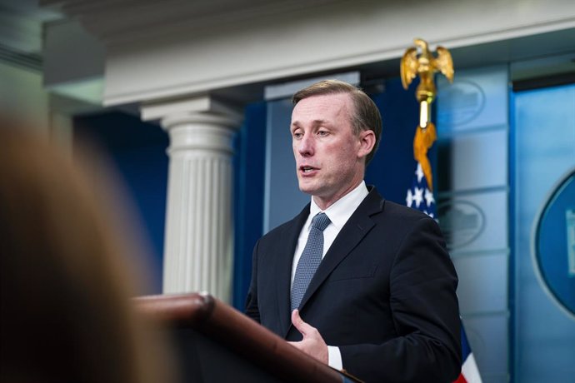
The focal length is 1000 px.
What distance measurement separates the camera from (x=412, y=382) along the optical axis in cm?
220

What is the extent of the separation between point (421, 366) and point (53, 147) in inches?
66.6

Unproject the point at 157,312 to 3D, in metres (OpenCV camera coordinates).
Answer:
(-0.15, 0.14, 1.15)

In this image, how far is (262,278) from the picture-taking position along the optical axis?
8.47ft

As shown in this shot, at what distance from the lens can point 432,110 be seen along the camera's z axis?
6.14 m

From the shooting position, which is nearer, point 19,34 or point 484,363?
point 484,363

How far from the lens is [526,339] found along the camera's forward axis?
6.07 m

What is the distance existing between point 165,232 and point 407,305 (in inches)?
218

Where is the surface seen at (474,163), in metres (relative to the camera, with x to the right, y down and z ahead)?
(1.16, -0.17, 6.16)

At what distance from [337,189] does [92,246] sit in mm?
2026

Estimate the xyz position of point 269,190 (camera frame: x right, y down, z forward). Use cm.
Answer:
(-12, -1, 666)

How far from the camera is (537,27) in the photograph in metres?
5.59

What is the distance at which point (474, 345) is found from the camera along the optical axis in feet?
19.5

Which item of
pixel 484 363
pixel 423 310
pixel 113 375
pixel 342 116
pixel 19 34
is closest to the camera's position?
pixel 113 375

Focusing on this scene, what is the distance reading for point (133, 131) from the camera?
852 cm

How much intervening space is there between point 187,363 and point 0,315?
2.33ft

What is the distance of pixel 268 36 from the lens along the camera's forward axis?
6594 mm

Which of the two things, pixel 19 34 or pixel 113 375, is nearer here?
pixel 113 375

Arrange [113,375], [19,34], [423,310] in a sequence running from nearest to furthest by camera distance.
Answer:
[113,375], [423,310], [19,34]

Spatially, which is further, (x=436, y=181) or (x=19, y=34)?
(x=19, y=34)

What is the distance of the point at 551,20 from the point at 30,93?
15.2ft

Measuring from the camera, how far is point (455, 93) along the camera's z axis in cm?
627

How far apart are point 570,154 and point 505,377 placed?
4.66 feet
